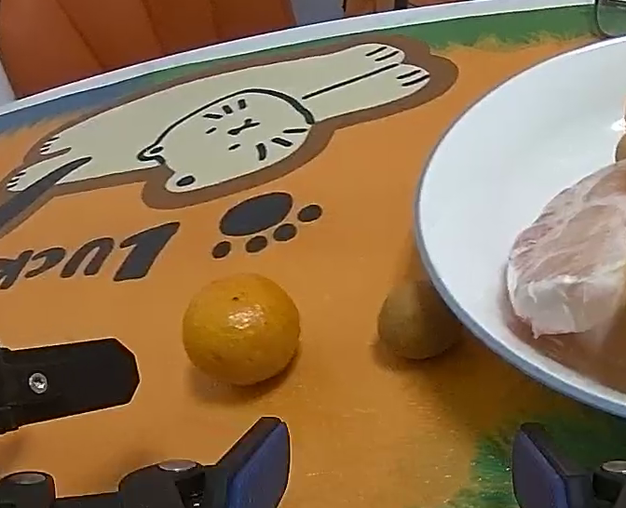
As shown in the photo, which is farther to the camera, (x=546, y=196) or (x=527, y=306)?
(x=546, y=196)

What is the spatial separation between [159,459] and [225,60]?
366 millimetres

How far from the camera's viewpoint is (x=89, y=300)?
0.326 m

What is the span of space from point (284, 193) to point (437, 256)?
5.82 inches

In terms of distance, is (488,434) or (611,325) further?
(488,434)

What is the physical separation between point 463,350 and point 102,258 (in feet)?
0.679

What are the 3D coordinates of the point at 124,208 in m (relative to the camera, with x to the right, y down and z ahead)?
(-0.108, -0.026, 0.386)

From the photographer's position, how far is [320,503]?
19.7 cm

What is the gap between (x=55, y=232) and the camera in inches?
15.62

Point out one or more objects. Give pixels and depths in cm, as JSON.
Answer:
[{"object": "small brown round fruit", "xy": [415, 321], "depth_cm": 21.5}, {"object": "white bowl", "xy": [470, 174], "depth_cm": 24.1}, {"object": "loose mandarin", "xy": [242, 328], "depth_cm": 22.7}]

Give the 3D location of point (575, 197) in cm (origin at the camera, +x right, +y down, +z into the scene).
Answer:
(8.5, -1.9, 21.5)

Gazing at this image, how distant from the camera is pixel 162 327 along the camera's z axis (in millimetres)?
288

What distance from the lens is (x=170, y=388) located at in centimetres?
25.9

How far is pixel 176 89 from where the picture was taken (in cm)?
50.6

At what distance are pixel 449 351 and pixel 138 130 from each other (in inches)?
12.60

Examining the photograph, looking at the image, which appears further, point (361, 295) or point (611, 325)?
point (361, 295)

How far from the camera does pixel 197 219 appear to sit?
34.6 cm

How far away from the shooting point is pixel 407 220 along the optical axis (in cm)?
28.8
